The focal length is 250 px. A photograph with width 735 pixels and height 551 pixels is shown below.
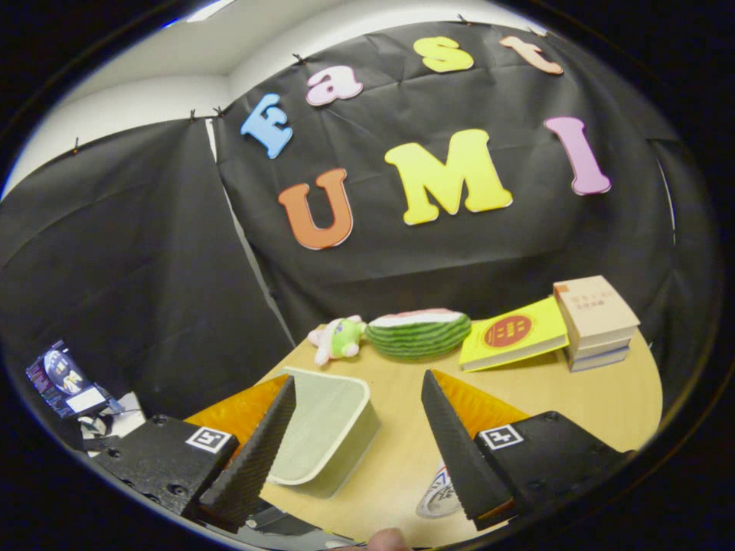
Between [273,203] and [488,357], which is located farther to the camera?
[273,203]

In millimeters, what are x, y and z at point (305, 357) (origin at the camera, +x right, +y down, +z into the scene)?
(-218, 329, 807)

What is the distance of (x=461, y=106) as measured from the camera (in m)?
0.563

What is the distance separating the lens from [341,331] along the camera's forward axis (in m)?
0.723

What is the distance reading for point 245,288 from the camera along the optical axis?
3.515 ft

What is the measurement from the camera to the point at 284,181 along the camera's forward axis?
906 mm

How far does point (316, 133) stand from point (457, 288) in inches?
32.54

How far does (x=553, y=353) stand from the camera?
0.460 metres

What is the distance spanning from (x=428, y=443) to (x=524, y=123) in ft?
3.302

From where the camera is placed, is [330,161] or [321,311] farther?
[321,311]

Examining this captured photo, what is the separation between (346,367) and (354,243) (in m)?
0.486

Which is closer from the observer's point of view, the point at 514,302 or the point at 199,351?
the point at 514,302

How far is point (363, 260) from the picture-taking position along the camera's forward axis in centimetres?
88.7

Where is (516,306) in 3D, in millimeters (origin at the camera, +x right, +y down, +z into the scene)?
(504, 117, 717)

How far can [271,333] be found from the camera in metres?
1.146

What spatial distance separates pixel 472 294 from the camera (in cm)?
76.9

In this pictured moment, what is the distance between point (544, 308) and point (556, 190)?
418 mm

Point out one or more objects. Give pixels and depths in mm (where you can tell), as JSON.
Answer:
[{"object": "small plush toy", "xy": [339, 338], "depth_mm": 714}, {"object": "yellow book", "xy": [513, 334], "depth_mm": 509}, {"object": "round sticker", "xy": [439, 494]}, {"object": "light wooden table", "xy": [573, 398]}, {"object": "pale green storage box", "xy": [321, 433]}, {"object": "watermelon-shaped cushion", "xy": [420, 334], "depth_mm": 590}]
